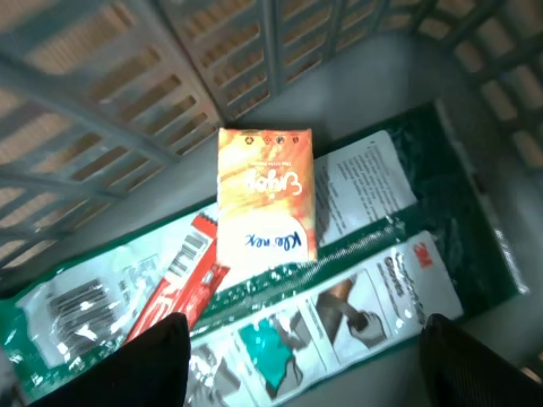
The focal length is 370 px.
(1) Find: distance between gripper tips and the orange Kleenex tissue pack. Report lengths in cm. Number only.
Solution: 10.5
(2) left or right to line up w/ the green packet at (396, 193)?
Solution: right
(3) What is the separation between the fingertips and the barcode at (79, 309) (cm)? Number only.
Solution: 17.6
(4) Determine the axial distance between the fingertips and the green packet at (396, 193). Report lengths in cm. Number only.
Solution: 13.9
